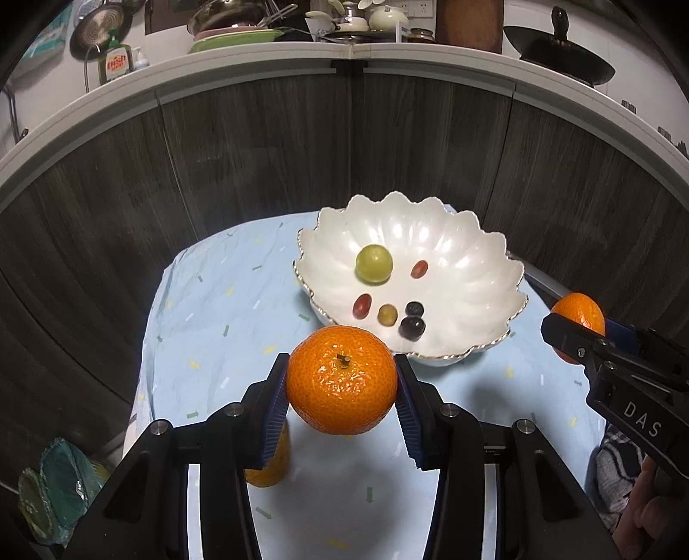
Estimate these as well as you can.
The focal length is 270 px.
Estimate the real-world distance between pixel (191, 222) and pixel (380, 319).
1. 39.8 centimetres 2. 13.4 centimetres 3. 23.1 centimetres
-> 1
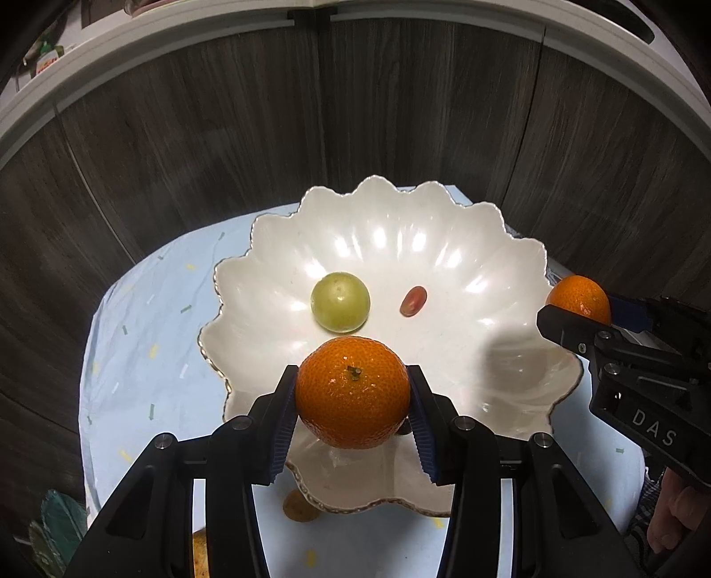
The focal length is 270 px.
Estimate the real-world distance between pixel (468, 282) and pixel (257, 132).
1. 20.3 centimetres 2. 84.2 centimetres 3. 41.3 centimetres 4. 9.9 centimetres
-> 3
